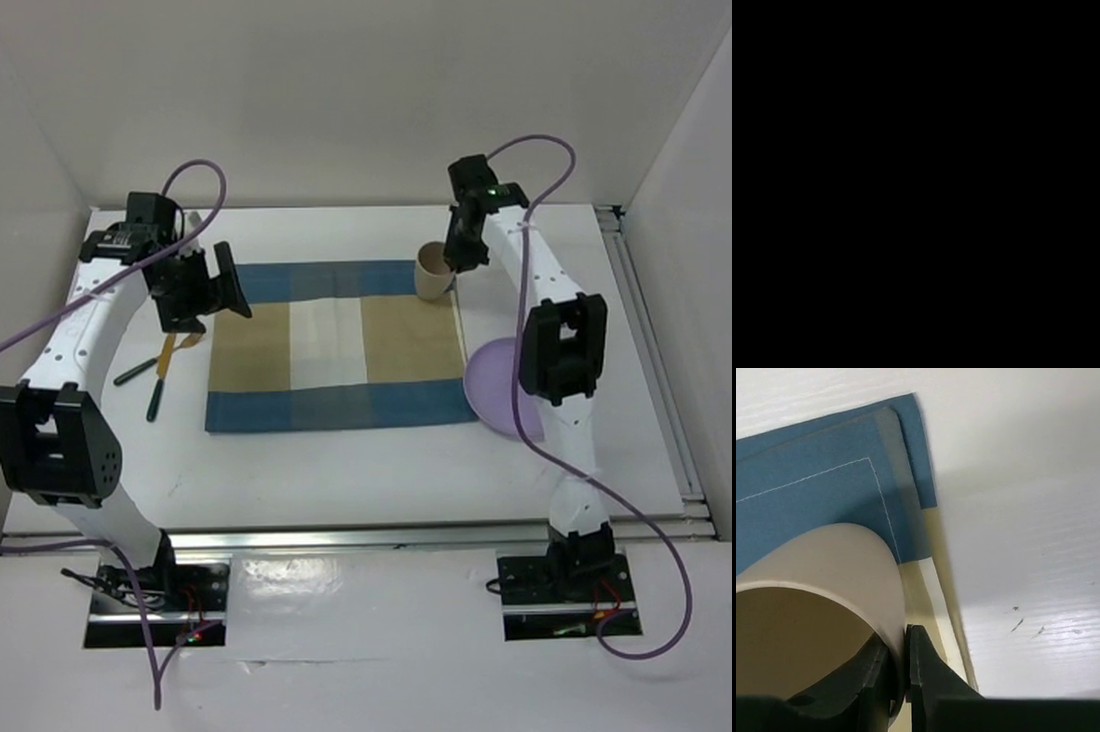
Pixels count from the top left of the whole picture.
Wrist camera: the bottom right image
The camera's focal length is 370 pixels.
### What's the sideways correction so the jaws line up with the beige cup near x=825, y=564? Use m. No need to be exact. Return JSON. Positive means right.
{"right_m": -0.03}

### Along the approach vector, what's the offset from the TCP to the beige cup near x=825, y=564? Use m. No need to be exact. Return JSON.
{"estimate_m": 0.01}

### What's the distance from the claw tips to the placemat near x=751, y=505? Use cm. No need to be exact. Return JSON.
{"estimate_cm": 13}

